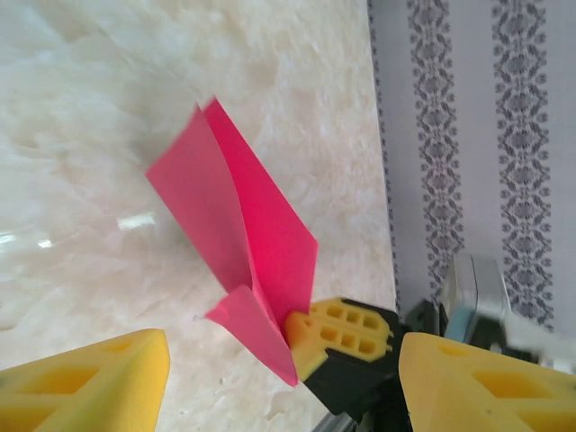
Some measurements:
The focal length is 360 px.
Question: How much space is there between your fingertips and the paper at (255, 243)? A rough figure will do.
Answer: That's about 103 mm.

